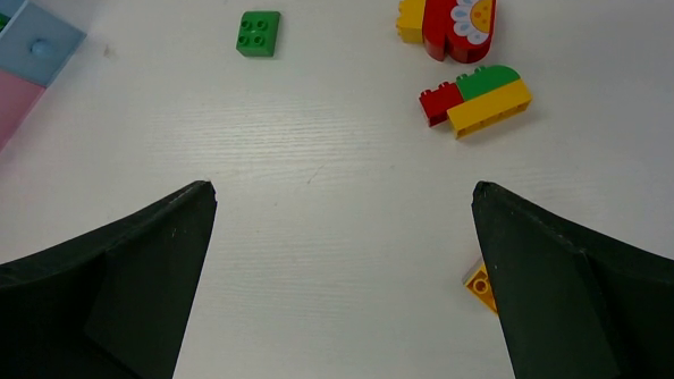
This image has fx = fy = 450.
<question>From the orange brick at <478, 283>, is the gripper toward the left or right edge of the image?</question>
<answer>Left</answer>
<question>Answer right or left: where is the green brick at <260, 32> relative to the orange brick at <478, 283> in the photo?</question>
<answer>Left</answer>
<question>Using the green brick at <260, 32> as the origin, is the orange brick at <478, 283> up or down along the image's vertical axis?</question>
<answer>Down</answer>
